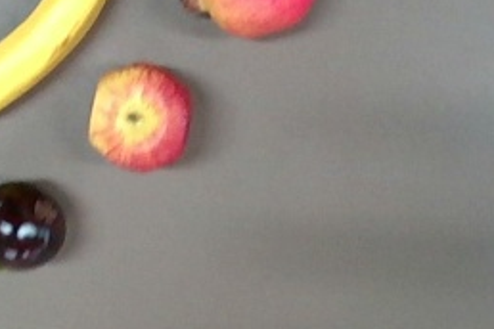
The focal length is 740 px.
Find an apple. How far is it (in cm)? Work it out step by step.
Pixel: (140, 106)
Edges: (130, 170), (151, 63)
Span in the image = sqrt((151 - 130)^2 + (170 - 63)^2) = 109 px
Real span ≈ 6.8 cm
Depth = focal length * real span / span in the image = 740 * 6.8 / 109 = 46.2 cm
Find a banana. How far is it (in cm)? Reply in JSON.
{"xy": [8, 69], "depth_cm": 48.4}
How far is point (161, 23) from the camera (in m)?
0.52
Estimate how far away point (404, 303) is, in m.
0.53
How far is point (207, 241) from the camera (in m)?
0.53
